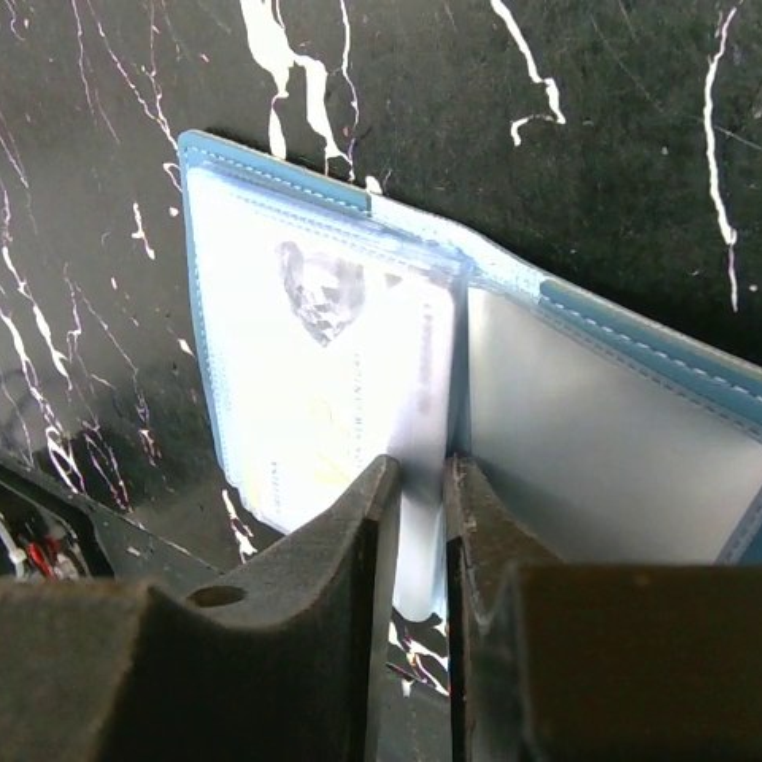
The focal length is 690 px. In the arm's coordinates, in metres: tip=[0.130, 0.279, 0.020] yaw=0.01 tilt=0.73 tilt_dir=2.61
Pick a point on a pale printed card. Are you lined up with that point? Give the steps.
Pale printed card: at (311, 383)
Spot straight below the gripper: (443, 450)
Gap right in the picture ≈ -0.027 m
Gap up in the picture ≈ 0.014 m
Picture right, in the arm's axes = (cos(yaw), sin(yaw)) = (cos(0.01), sin(0.01)) = (1.000, 0.010)
Picture up, in the arm's axes = (-sin(yaw), cos(yaw)) = (-0.010, 1.000)
Move = gap right × picture right + gap up × picture up = -0.027 × (1.000, 0.010) + 0.014 × (-0.010, 1.000) = (-0.027, 0.014) m
New position = tip + move = (0.130, 0.279) + (-0.027, 0.014) = (0.103, 0.293) m
Distance to move = √((-0.027)² + 0.014²) = 0.030 m
Lined up (within 0.02 m)? 0.030 ≥ 0.02, so no
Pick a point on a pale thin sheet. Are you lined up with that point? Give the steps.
Pale thin sheet: at (421, 548)
Spot straight below the gripper: (443, 450)
Gap right in the picture ≈ 0.003 m
Gap up in the picture ≈ -0.019 m
Picture right, in the arm's axes = (cos(yaw), sin(yaw)) = (cos(0.01), sin(0.01)) = (1.000, 0.010)
Picture up, in the arm's axes = (-sin(yaw), cos(yaw)) = (-0.010, 1.000)
Move = gap right × picture right + gap up × picture up = 0.003 × (1.000, 0.010) + (-0.019) × (-0.010, 1.000) = (0.003, -0.019) m
New position = tip + move = (0.130, 0.279) + (0.003, -0.019) = (0.133, 0.260) m
Distance to move = √(0.003² + (-0.019)²) = 0.019 m
Lined up (within 0.02 m)? 0.019 < 0.02, so yes
